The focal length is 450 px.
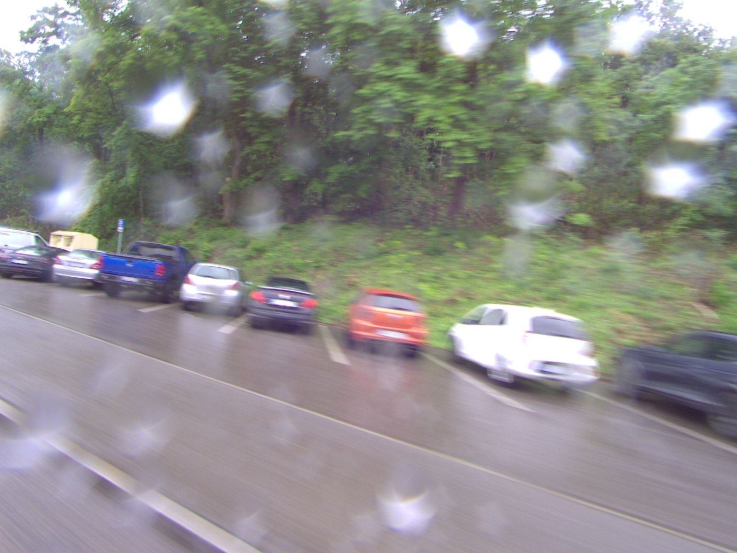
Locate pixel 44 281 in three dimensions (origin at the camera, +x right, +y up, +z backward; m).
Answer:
(-12.80, -0.20, -18.32)

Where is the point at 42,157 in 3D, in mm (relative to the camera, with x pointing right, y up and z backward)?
(-20919, 7361, -30012)

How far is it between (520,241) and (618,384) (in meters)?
12.6

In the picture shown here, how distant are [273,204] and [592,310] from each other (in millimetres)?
18008

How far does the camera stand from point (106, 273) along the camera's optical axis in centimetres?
1449

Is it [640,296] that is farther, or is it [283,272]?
[283,272]

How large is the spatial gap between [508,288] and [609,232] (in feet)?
84.9

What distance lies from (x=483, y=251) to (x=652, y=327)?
749cm

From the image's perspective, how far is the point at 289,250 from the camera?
71.5 feet

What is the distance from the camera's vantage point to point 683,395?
749cm

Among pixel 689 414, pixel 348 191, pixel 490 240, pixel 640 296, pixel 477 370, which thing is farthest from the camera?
pixel 348 191

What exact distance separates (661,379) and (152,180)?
92.7ft

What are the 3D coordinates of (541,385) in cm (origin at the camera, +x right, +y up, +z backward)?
(313, -191, -811)

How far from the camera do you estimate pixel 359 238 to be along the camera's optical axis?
22.6m

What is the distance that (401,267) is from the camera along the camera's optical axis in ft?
61.5

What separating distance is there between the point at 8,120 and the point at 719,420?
4400cm

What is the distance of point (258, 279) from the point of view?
20.1 metres

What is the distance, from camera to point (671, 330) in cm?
1296

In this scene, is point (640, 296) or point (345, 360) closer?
point (345, 360)

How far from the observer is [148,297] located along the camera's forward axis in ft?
56.4

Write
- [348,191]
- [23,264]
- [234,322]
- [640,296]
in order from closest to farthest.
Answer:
[234,322] → [640,296] → [23,264] → [348,191]

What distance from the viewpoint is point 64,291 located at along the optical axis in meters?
15.4

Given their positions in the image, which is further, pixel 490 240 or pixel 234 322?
pixel 490 240
